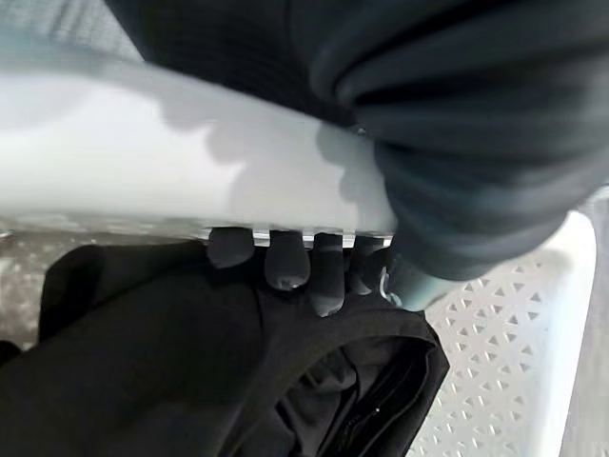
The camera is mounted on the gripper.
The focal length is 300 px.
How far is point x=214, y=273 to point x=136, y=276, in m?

0.037 meters

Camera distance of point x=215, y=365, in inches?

5.8 inches

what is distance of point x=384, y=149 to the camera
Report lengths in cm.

6.6 centimeters

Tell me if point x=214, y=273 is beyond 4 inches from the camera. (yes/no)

yes

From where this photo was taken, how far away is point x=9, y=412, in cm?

11.2 centimeters

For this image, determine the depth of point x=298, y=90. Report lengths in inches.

2.5 inches

